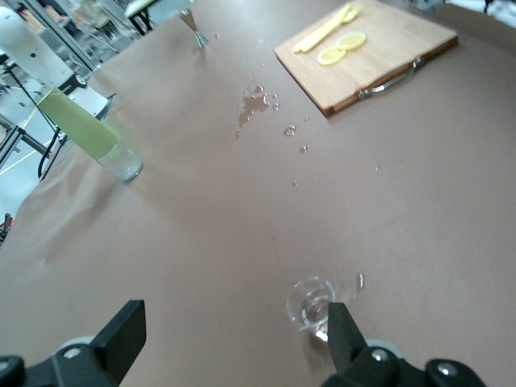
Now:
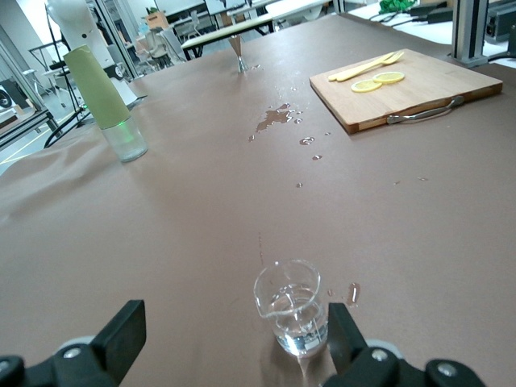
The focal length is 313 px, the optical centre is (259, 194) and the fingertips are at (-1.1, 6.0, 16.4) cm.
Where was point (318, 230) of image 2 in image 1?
[320, 228]
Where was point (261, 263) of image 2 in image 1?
[281, 267]
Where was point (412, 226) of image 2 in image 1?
[397, 211]
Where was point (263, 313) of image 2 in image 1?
[293, 313]
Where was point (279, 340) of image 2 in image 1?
[313, 334]
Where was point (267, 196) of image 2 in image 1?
[269, 199]
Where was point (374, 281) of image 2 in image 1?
[375, 269]
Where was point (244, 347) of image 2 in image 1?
[286, 344]
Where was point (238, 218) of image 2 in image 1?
[250, 227]
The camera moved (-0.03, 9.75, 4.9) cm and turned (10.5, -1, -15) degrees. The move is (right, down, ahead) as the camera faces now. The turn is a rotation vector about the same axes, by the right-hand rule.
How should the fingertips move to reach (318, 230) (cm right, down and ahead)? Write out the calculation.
Same point in image 1: (320, 228)
Lens distortion: small
With the camera's turn undone = (320, 228) rotated by (-10.5, 1, 15) degrees = (309, 304)
Disparity in y = 304 - 230 = 74 px
Pixels from centre = 304 - 194 = 110 px
Depth = (focal length * move down - pixels from centre * move ahead) / disparity = (313 * 9.75 - 110 * 4.9) / 74 = (3051.75 - 539) / 74 = 2512.75 / 74 = 34.0 cm
Right of the camera = (x - centre x) * depth / focal length = (318 - 259) * 34.0 / 313 = 6.4 cm
Down from the camera = (y - centre y) * depth / focal length = (230 - 194) * 34.0 / 313 = 3.9 cm
From the fingertips = (right, down, depth) - fingertips = (6.4, 3.9, 34.0) - (-1.1, 6.0, 16.4) = (7.5, -2.1, 17.6) cm
Would closing now pinch that exact spot? no
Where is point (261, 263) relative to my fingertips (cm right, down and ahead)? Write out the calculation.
Same point in image 1: (281, 267)
Lens distortion: small
With the camera's turn undone = (281, 267) rotated by (-10.5, 1, 15) degrees = (259, 335)
Disparity in y = 335 - 263 = 72 px
Pixels from centre = 335 - 194 = 141 px
Depth = (focal length * move down - pixels from centre * move ahead) / disparity = (313 * 9.75 - 141 * 4.9) / 72 = (3051.75 - 690.9) / 72 = 2360.85 / 72 = 32.8 cm
Right of the camera = (x - centre x) * depth / focal length = (261 - 259) * 32.8 / 313 = 0.2 cm
Down from the camera = (y - centre y) * depth / focal length = (263 - 194) * 32.8 / 313 = 7.2 cm
From the fingertips = (right, down, depth) - fingertips = (0.2, 7.2, 32.8) - (-1.1, 6.0, 16.4) = (1.3, 1.2, 16.4) cm
Would closing now pinch that exact spot? no
